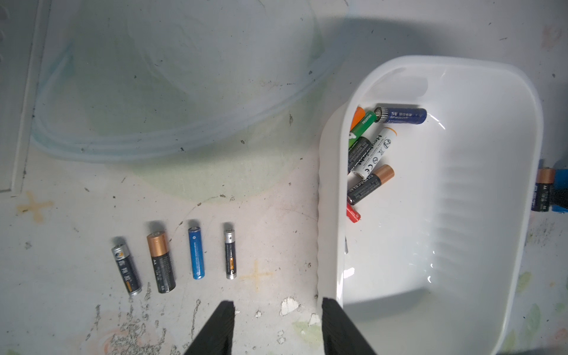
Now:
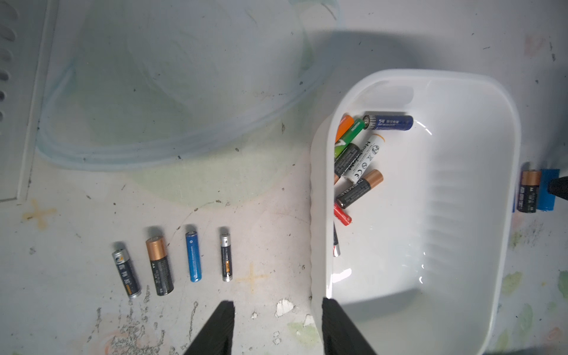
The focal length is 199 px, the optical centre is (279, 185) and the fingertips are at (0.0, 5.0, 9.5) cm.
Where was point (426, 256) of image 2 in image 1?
[435, 255]
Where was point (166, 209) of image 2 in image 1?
[168, 203]
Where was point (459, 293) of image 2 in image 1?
[471, 293]
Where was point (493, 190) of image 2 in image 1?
[510, 187]
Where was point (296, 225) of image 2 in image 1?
[303, 221]
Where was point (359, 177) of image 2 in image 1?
[369, 172]
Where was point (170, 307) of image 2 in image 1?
[171, 305]
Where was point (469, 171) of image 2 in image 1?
[483, 167]
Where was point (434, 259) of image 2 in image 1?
[444, 257]
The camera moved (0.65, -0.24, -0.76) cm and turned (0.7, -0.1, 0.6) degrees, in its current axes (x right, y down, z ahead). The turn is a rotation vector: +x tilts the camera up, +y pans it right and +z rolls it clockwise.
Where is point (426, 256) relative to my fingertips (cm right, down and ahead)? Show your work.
In image 1: (435, 255)
Lens distortion: small
Corrected for the turn = (435, 255) rotated by (-0.7, 0.1, -0.6) degrees = (437, 256)
Shift in x = 437 − 426 = 11 px
Pixels from centre = 437 − 279 = 158 px
Depth = (focal length × move right − pixels from centre × move ahead) ÷ shift = (199 × 0.65 − 158 × (-0.76)) ÷ 11 = (129.35 − (-120.08)) ÷ 11 = 249.43 ÷ 11 = 22.7 cm
Right of the camera ≈ 16.8 cm
Down from the camera ≈ 7.6 cm
From the fingertips = (right, down, depth) − fingertips = (16.8, 7.6, 22.7) − (0.0, 5.0, 9.5) = (16.8, 2.6, 13.2) cm
Would the fingertips close on that exact spot? no
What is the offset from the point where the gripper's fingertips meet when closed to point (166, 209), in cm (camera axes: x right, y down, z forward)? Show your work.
In image 1: (168, 203)
Lens distortion: small
Corrected for the turn = (168, 203) rotated by (-0.7, 0.1, -0.6) degrees = (169, 207)
Shift in x = 169 − 166 = 3 px, too small to triangulate
Estimated depth ≈ 17.9 cm
Right of the camera ≈ -10.1 cm
Down from the camera ≈ 2.0 cm
From the fingertips = (right, down, depth) − fingertips = (-10.1, 2.0, 17.9) − (0.0, 5.0, 9.5) = (-10.1, -3.0, 8.4) cm
Would the fingertips close on that exact spot? no
